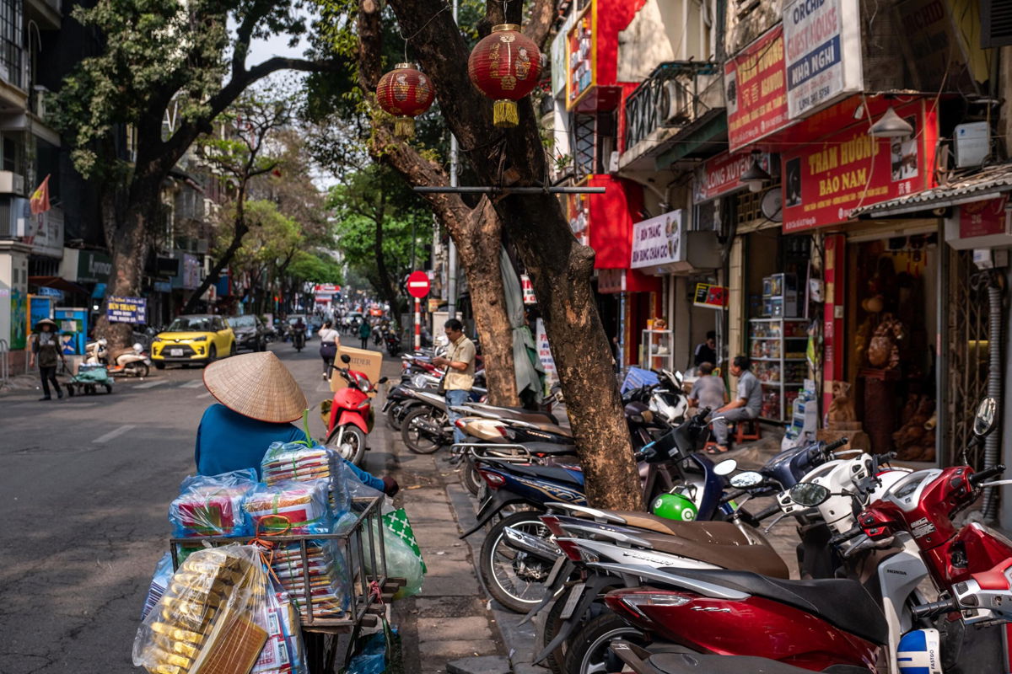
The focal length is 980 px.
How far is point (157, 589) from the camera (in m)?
3.920
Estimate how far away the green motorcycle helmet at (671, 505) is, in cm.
601.2
